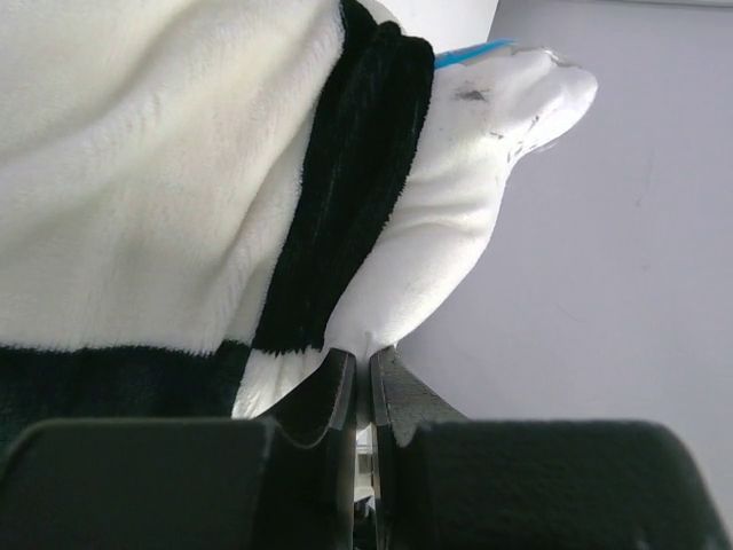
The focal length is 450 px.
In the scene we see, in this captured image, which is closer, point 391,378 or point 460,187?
point 391,378

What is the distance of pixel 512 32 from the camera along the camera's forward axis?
748mm

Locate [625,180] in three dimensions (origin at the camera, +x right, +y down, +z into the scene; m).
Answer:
(0.418, -0.164, 0.682)

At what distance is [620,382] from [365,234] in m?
0.747

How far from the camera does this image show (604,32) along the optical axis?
2.202 ft

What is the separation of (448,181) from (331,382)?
0.241 ft

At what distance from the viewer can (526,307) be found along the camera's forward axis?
799 mm

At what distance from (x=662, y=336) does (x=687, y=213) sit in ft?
0.616

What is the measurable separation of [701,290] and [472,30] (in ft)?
1.701

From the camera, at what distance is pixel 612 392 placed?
0.728 meters

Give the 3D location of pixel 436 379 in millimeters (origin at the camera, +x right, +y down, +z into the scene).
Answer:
(164, 194, 926)

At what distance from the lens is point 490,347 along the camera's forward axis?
2.781 feet

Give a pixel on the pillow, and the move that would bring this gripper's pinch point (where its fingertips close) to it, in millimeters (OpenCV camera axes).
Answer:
(458, 206), offset (32, -41, -16)

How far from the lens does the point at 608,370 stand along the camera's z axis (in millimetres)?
728

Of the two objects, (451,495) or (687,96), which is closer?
(451,495)

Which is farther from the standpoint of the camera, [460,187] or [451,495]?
[460,187]

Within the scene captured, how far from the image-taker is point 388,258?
12.8 centimetres

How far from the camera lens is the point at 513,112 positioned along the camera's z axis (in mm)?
134
